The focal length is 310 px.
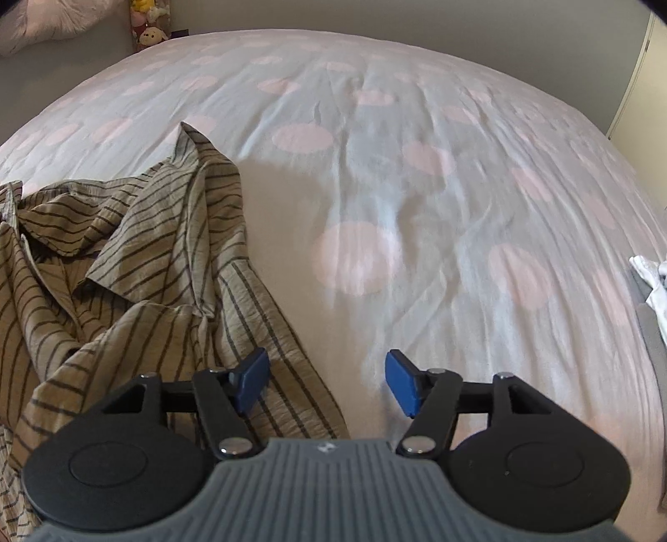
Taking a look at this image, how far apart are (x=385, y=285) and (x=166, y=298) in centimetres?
15.0

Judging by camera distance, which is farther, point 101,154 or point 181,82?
point 181,82

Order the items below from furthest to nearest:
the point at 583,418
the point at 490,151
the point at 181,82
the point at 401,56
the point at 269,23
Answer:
the point at 269,23 > the point at 401,56 > the point at 181,82 > the point at 490,151 > the point at 583,418

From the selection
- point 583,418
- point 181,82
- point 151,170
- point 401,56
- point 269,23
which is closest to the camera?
point 583,418

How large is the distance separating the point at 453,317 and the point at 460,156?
0.238 metres

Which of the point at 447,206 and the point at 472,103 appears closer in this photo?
the point at 447,206

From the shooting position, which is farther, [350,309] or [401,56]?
[401,56]

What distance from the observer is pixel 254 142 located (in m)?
0.325

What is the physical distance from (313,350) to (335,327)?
2.2 cm

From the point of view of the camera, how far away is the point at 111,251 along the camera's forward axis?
19.2 cm

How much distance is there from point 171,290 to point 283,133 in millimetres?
243

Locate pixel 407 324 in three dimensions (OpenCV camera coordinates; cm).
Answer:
(5.3, 2.5, 20.8)

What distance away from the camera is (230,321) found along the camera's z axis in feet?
0.581

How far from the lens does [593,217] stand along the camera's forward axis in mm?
323

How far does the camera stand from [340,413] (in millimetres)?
161

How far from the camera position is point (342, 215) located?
10.38 inches

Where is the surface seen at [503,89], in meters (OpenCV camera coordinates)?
(0.458, -0.519, 0.616)

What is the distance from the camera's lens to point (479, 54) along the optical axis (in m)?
1.173

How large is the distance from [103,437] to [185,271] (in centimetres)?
14.9

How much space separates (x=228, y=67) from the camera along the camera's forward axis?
0.497m

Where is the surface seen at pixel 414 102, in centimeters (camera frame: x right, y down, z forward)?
(13.6, -29.2, 42.7)

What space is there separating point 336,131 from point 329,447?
36.1cm

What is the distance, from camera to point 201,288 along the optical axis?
186 mm
